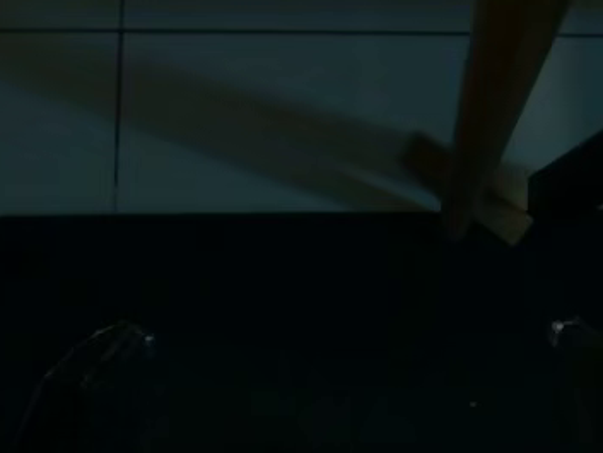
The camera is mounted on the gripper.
Q: Say the depth of the spot at (349, 170). Use cm.
A: 72
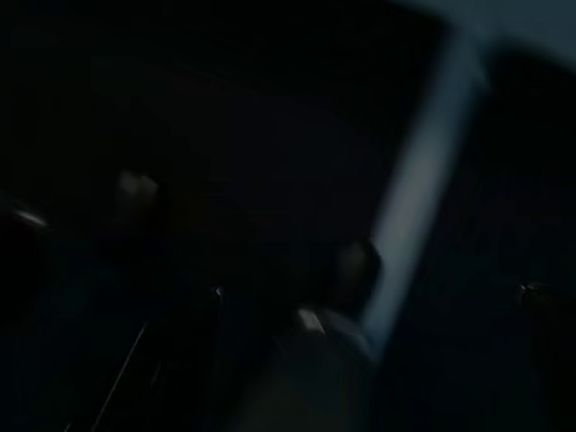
Q: Say the depth of the spot at (480, 46). Use cm.
A: 63
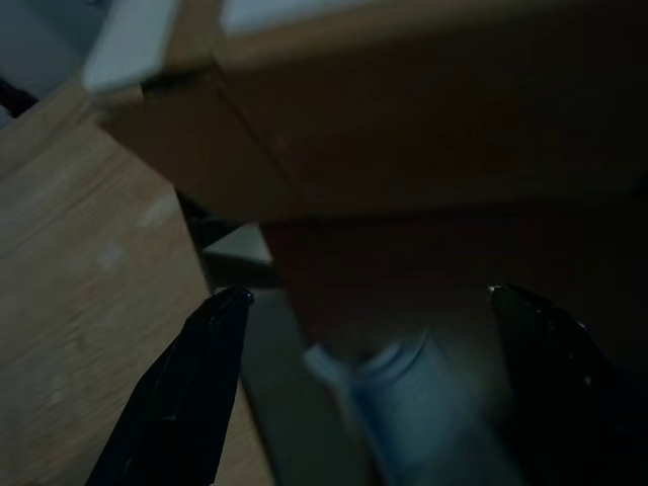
Q: Say the depth of the spot at (114, 214). Use cm.
A: 28
